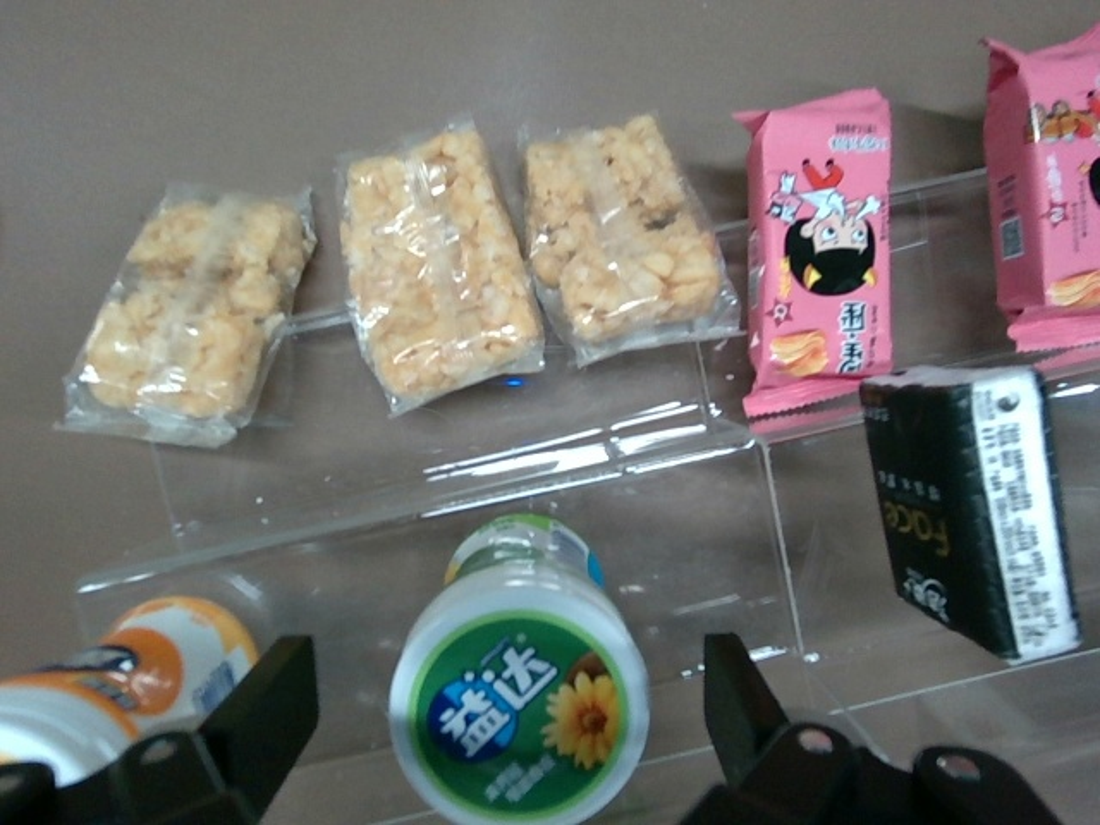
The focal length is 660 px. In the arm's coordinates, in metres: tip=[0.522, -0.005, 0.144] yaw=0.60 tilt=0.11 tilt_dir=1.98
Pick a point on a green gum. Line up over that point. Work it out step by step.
Green gum: at (519, 691)
Going straight down, the gripper lands at: (516, 641)
Gap right in the picture ≈ 0.002 m
Gap up in the picture ≈ -0.005 m
Picture right, in the arm's axes = (cos(yaw), sin(yaw)) = (cos(0.60), sin(0.60)) = (0.825, 0.565)
Picture up, in the arm's axes = (-sin(yaw), cos(yaw)) = (-0.565, 0.825)
Move = gap right · picture right + gap up · picture up = 0.002 · (0.825, 0.565) + (-0.005) · (-0.565, 0.825) = (0.004, -0.003) m
Target = tip + move = (0.522, -0.005) + (0.004, -0.003) = (0.526, -0.008) m
Length of the move = √(0.004² + (-0.003)²) = 0.005 m
Lined up before the move (within 0.02 m)? 0.005 < 0.02, so yes
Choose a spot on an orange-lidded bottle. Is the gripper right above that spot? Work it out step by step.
Orange-lidded bottle: at (129, 679)
Going straight down, the gripper lands at: (516, 641)
Gap right in the picture ≈ -0.097 m
Gap up in the picture ≈ -0.011 m
Picture right, in the arm's axes = (cos(yaw), sin(yaw)) = (cos(0.60), sin(0.60)) = (0.825, 0.565)
Picture up, in the arm's axes = (-sin(yaw), cos(yaw)) = (-0.565, 0.825)
Move = gap right · picture right + gap up · picture up = -0.097 · (0.825, 0.565) + (-0.011) · (-0.565, 0.825) = (-0.074, -0.064) m
Target = tip + move = (0.522, -0.005) + (-0.074, -0.064) = (0.448, -0.069) m
Length of the move = √((-0.074)² + (-0.064)²) = 0.098 m
Lined up (within 0.02 m)? 0.098 ≥ 0.02, so no
